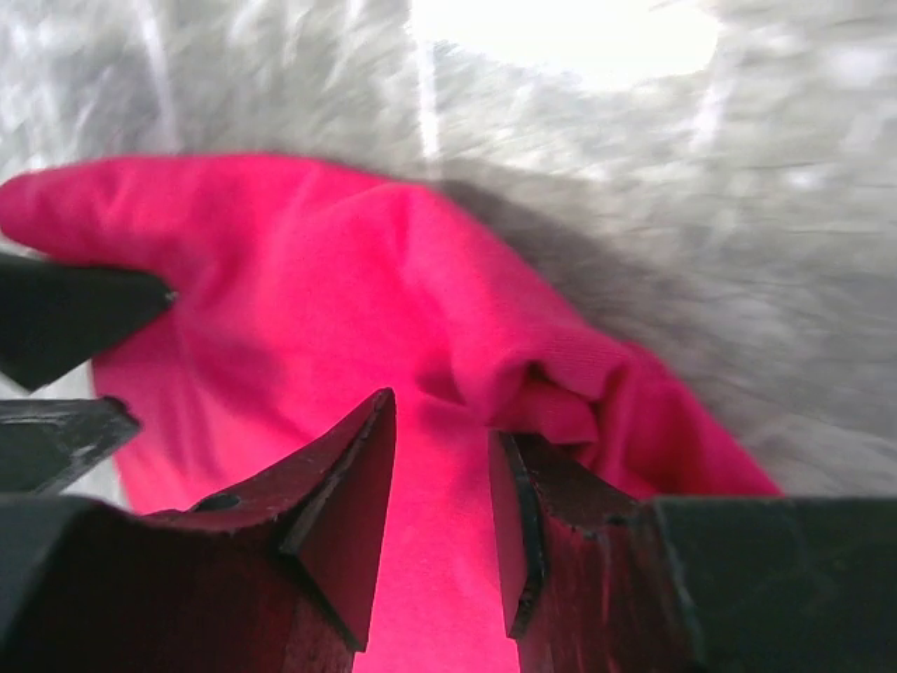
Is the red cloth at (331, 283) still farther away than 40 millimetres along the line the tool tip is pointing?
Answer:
no
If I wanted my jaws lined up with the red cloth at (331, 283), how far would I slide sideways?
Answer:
left 31 millimetres
